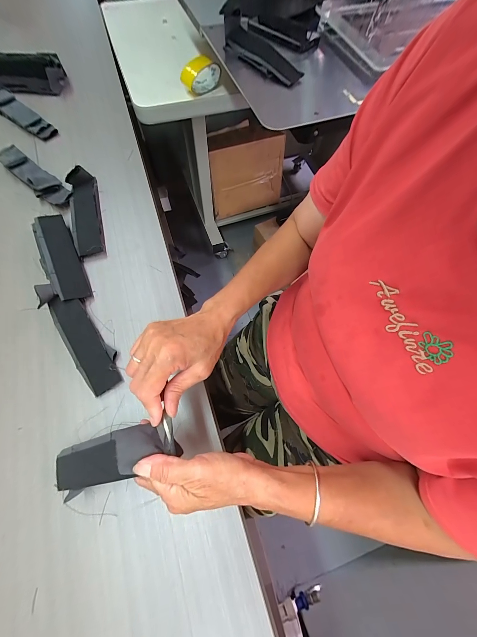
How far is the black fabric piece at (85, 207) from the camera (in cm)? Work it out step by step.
Edge pixels: (78, 165), (90, 257)
Real size ≈ 17.0 cm
Size in pixels = sqrt((90 - 78)^2 + (257 - 165)^2) = 93 px
Focal length ≈ 240 px
Depth = focal length * real size / size in pixels = 240 * 17.0 / 93 = 43.9 cm
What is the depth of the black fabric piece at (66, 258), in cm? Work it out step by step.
Edge pixels: (44, 215), (76, 299)
Real size ≈ 15.2 cm
Size in pixels = sqrt((76 - 44)^2 + (299 - 215)^2) = 90 px
Depth = focal length * real size / size in pixels = 240 * 15.2 / 90 = 40.5 cm
